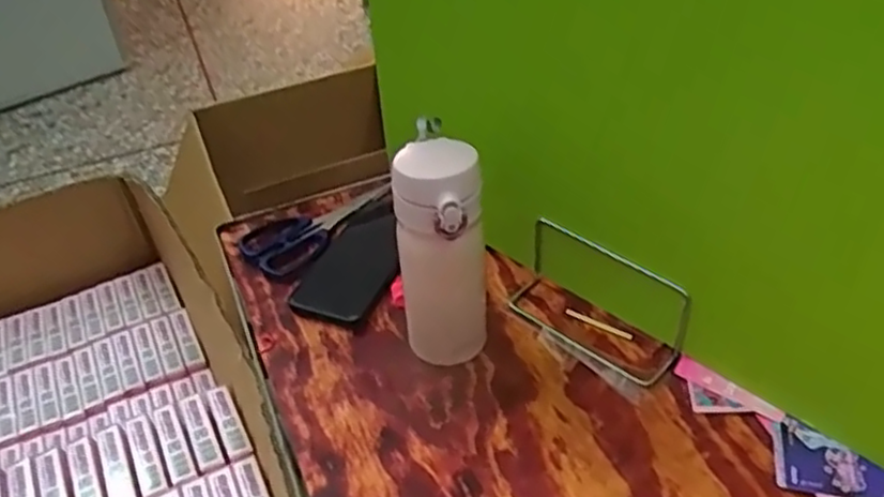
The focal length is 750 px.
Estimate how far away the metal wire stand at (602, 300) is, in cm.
62.3
